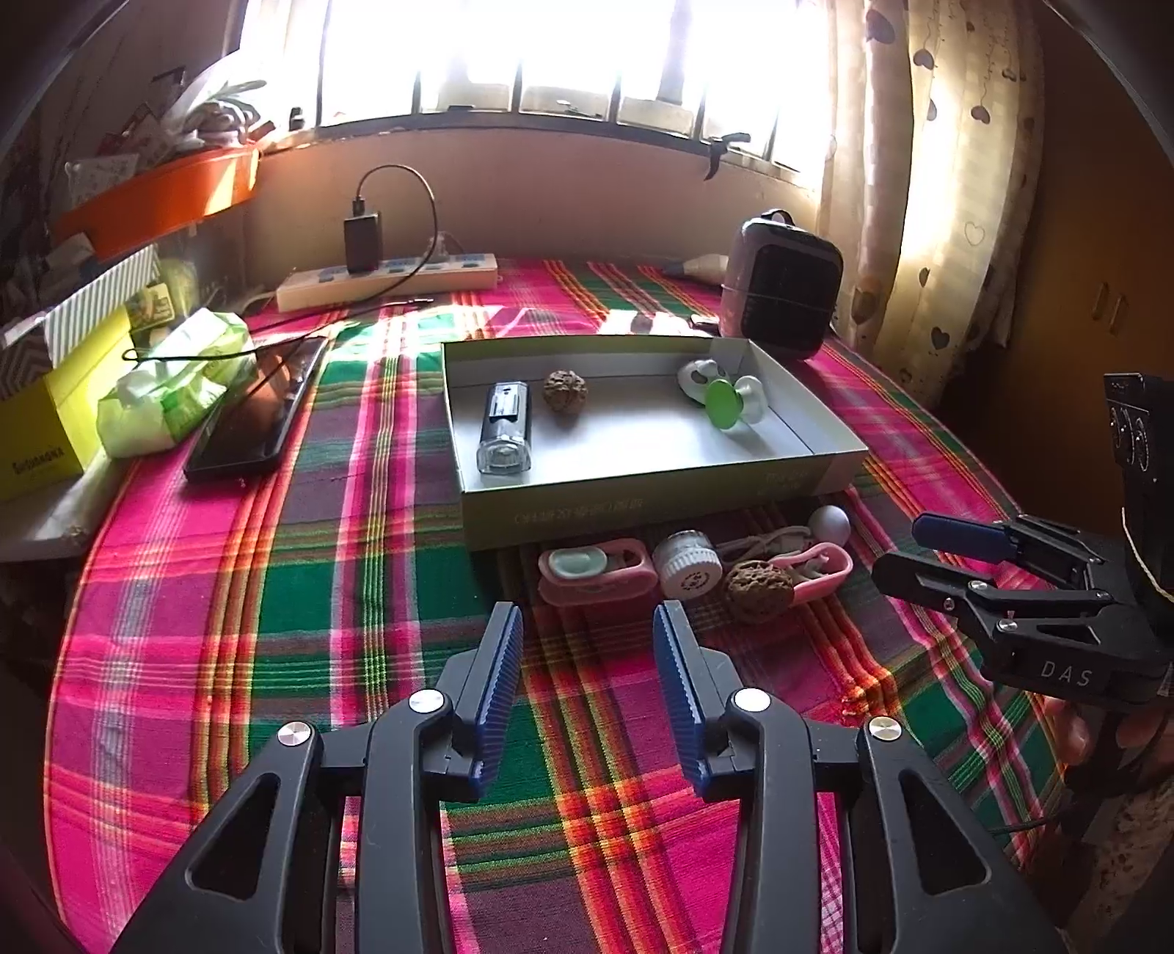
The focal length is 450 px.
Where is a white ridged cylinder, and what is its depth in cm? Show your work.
Pixel: (686, 565)
Edge pixels: (678, 532), (697, 597)
Span in the image = sqrt((697 - 678)^2 + (597 - 532)^2) = 68 px
Physical span: about 2.9 cm
Depth = focal length * physical span / span in the image = 450 * 2.9 / 68 = 19.2 cm
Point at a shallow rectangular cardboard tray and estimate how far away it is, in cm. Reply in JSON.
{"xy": [660, 500], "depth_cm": 20.7}
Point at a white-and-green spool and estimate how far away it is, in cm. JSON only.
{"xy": [726, 396], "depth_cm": 27.9}
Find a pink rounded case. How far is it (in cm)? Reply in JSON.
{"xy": [596, 571], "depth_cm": 17.1}
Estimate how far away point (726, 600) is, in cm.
17.7
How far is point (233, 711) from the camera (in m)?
0.121
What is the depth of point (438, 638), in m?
0.165
